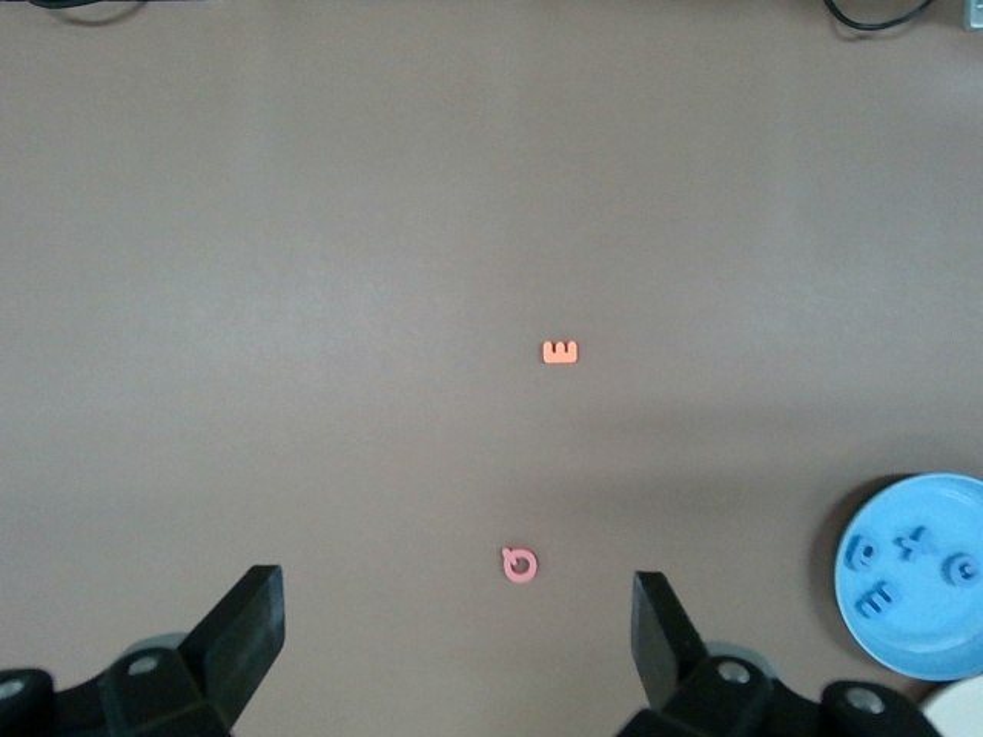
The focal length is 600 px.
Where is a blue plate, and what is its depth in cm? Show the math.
Location: (910, 576)
Opposite edges: (908, 479), (908, 674)
Apparent size = 674 - 479 = 195 px
Actual size ≈ 18.9 cm
Depth = focal length · actual size / apparent size = 600 · 18.9 / 195 = 58.2 cm
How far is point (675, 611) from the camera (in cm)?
12.7
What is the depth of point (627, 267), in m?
0.583
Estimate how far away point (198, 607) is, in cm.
59.0
